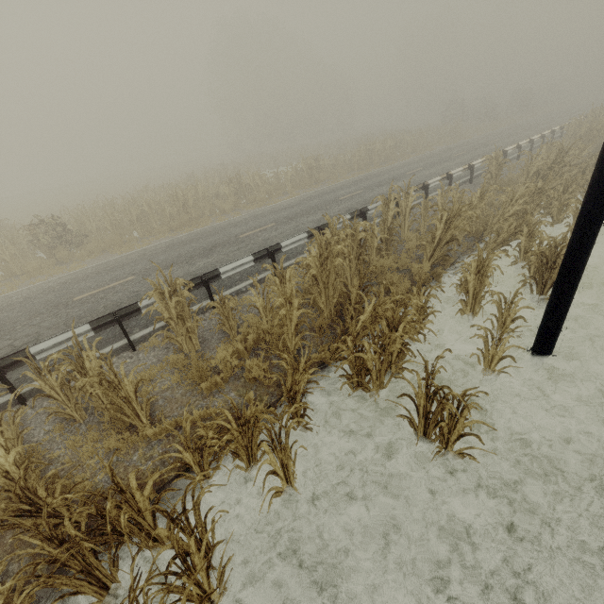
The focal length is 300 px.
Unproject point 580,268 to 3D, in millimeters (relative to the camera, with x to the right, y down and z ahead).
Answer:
(3975, -478, 4305)

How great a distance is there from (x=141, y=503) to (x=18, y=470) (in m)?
1.67

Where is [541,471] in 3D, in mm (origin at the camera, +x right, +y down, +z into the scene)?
(3172, 2246, 4004)

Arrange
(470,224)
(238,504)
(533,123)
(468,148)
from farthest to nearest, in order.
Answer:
(533,123)
(468,148)
(470,224)
(238,504)

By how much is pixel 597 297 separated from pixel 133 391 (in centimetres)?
992

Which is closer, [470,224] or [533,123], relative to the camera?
[470,224]

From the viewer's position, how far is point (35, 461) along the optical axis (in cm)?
340

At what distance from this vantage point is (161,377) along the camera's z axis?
5.76m

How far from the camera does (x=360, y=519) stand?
12.4 feet

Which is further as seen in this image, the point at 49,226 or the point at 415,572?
the point at 49,226

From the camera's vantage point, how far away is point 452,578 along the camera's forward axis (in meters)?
3.22

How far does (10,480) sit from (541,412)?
7.14m

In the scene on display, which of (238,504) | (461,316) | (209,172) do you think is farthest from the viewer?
(209,172)

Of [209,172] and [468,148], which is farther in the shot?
[209,172]

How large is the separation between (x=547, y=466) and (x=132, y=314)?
7781 millimetres

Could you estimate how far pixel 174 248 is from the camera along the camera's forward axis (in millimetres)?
12055

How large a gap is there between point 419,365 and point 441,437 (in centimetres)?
201

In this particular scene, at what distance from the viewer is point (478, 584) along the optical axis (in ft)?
10.3

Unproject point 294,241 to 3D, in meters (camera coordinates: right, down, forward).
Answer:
(-0.21, -1.81, 8.97)
